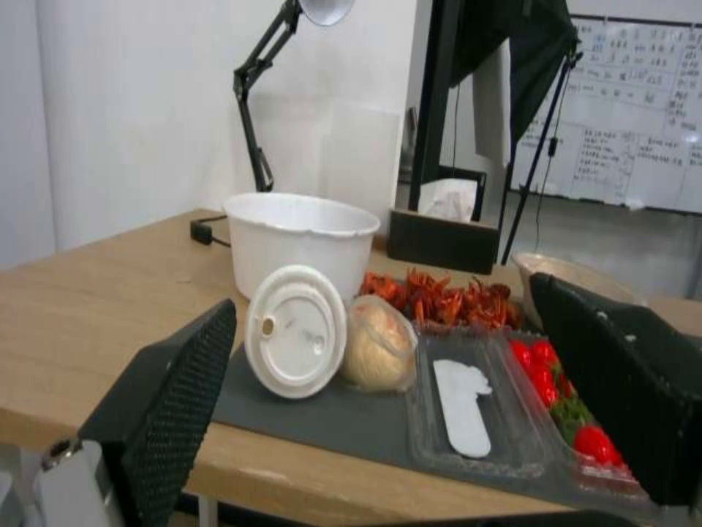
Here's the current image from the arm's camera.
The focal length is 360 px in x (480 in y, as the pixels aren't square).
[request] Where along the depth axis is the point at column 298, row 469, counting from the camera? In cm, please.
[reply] Around 24.5 centimeters.
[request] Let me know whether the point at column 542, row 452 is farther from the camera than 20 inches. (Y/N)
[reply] N.
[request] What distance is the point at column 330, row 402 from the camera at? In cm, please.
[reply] Around 31.2 centimeters.
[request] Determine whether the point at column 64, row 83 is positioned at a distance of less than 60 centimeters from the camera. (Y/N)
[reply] N.
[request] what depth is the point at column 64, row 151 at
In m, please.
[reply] Around 0.895 meters.
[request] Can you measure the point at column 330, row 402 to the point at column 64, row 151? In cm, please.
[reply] Around 98.0 centimeters.
